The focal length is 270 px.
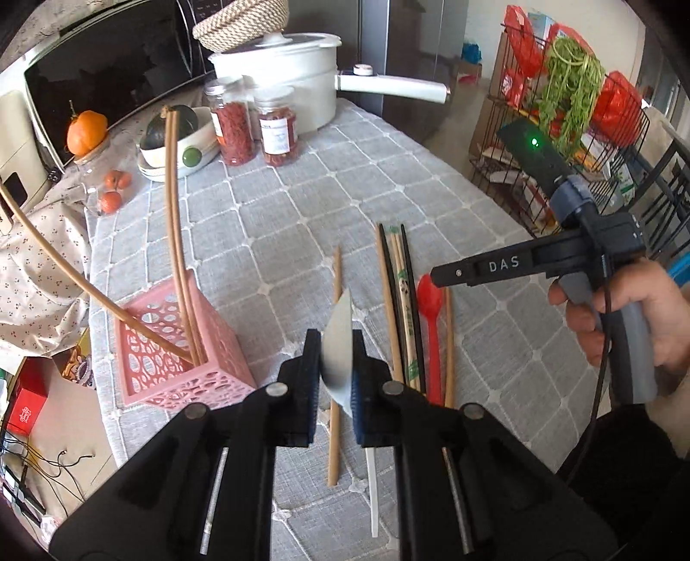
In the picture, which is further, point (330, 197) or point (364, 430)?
point (330, 197)

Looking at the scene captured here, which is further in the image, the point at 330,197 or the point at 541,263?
the point at 330,197

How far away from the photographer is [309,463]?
174 mm

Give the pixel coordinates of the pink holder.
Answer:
(181,354)

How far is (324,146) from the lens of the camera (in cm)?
40.9

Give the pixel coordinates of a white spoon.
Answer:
(339, 345)

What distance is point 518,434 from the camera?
16.6 centimetres

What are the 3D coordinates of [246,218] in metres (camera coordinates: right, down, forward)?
(-0.111, -0.068, 0.323)

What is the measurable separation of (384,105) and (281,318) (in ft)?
1.83

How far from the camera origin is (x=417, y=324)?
237 millimetres

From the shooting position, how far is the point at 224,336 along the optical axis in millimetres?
194

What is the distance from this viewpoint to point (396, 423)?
0.226 ft

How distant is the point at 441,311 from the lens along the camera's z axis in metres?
0.25

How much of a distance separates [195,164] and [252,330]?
0.26m

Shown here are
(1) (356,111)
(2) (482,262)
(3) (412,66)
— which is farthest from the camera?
(3) (412,66)

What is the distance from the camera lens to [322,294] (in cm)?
26.4

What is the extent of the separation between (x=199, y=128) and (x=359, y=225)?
0.34 metres

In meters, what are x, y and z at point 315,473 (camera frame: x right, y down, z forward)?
(-0.015, 0.164, 0.169)

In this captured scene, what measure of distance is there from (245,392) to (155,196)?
35.5cm
